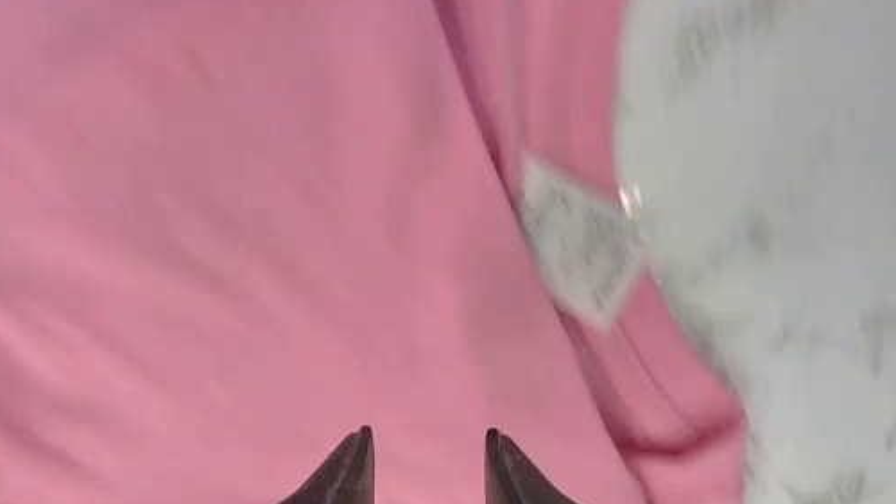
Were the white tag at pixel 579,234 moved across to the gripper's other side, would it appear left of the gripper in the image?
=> Yes.
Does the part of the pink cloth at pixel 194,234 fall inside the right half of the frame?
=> No.
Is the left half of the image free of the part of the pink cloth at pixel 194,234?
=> No.
